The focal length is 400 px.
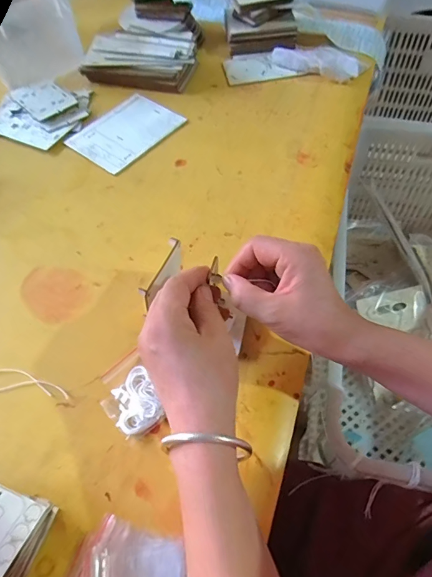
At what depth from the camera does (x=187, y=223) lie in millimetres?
530

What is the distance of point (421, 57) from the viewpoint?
110.8 cm

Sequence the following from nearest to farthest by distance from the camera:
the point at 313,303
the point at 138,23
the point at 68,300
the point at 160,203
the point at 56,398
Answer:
the point at 313,303
the point at 56,398
the point at 68,300
the point at 160,203
the point at 138,23

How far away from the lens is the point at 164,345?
296 mm

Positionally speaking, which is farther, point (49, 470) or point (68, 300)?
point (68, 300)

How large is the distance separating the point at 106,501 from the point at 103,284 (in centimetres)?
23.8

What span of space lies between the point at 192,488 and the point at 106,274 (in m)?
0.293

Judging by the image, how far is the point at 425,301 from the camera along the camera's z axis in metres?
0.778

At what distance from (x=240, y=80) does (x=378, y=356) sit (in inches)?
22.68

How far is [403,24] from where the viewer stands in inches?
41.25

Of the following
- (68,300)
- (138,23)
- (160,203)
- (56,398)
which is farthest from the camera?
(138,23)

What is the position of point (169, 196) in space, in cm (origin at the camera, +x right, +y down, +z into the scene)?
(-6.3, -12.6, 56.1)

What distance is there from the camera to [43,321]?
466mm

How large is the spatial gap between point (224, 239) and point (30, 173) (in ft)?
1.020

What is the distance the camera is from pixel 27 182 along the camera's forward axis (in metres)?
0.591

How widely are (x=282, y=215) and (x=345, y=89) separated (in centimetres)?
30.8

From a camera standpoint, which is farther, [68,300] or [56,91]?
[56,91]

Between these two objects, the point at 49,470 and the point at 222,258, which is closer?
the point at 49,470

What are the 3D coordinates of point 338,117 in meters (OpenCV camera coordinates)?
(0.194, -0.268, 0.641)

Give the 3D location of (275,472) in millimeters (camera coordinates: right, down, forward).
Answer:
(56, 173, 374)

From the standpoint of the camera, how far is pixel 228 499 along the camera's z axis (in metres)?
0.277

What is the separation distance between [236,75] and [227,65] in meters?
0.029

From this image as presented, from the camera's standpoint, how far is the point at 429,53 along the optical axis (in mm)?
1094
